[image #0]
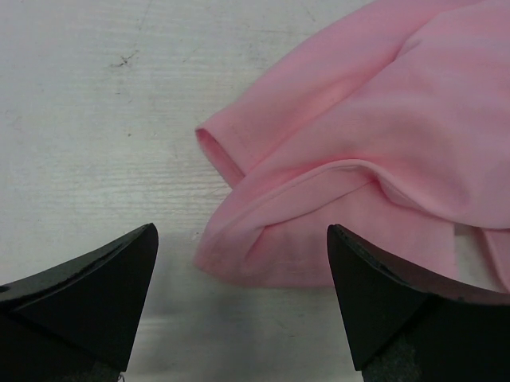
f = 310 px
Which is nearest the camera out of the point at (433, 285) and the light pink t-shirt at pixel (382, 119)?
The point at (433, 285).
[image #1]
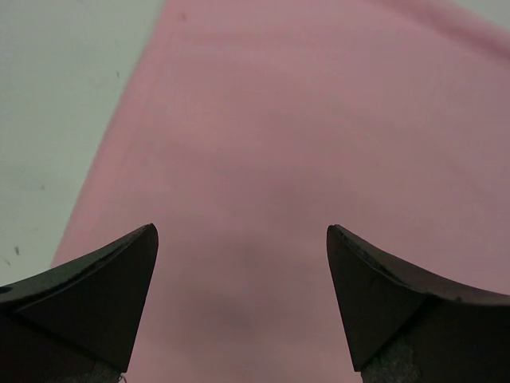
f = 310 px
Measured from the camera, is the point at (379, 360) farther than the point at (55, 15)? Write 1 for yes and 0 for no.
0
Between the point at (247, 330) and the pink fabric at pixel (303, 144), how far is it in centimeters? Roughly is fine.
The distance is about 17 centimetres.
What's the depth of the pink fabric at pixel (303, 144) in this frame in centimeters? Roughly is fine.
28 centimetres, roughly.
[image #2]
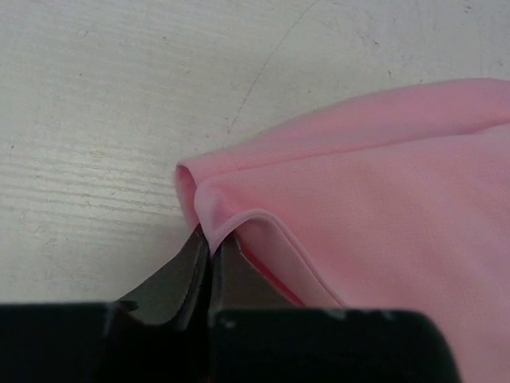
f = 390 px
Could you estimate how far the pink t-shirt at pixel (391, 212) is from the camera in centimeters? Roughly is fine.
Depth: 18 centimetres.
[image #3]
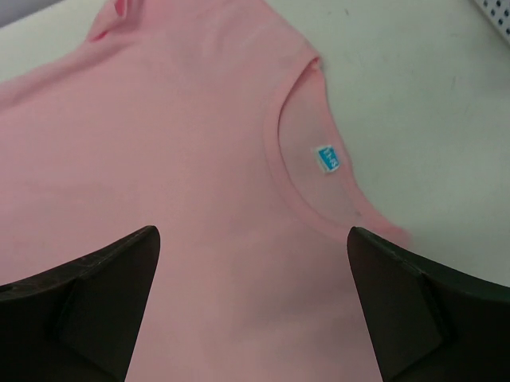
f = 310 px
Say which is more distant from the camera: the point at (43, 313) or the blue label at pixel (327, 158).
Probably the blue label at pixel (327, 158).
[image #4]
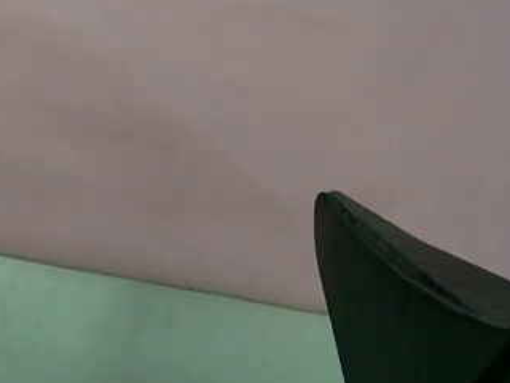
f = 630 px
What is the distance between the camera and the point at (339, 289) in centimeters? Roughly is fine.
Roughly 14 centimetres from the viewpoint.
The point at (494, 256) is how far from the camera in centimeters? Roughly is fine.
Estimated at 33 centimetres.
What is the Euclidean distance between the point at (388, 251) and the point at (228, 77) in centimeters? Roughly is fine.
Close to 19 centimetres.
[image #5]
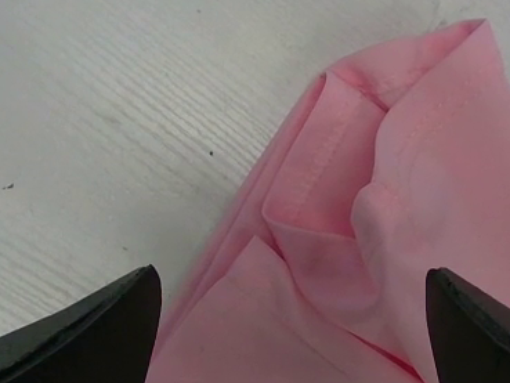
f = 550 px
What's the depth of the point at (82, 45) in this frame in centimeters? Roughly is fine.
It's about 21 centimetres away.
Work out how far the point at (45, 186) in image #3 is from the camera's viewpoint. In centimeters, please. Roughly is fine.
The depth is 34 centimetres.
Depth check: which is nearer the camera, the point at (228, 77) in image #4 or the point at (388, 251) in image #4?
The point at (388, 251) in image #4, it seems.
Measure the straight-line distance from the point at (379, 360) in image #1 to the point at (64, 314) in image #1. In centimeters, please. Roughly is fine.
Approximately 9 centimetres.
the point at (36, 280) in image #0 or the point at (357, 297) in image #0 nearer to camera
The point at (36, 280) in image #0 is in front.
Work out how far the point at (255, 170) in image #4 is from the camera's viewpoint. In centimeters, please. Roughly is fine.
28 centimetres or so.
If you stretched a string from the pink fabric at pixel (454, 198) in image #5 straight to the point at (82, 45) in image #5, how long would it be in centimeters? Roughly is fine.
Best guess: 16 centimetres.
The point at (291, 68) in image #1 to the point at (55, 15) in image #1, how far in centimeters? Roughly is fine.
Roughly 20 centimetres in a straight line.
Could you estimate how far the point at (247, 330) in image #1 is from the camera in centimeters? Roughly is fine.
Maybe 26 centimetres.
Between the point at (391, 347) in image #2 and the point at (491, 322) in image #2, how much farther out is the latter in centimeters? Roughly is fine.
Around 15 centimetres, I think.
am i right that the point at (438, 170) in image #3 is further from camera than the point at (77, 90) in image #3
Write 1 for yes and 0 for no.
0
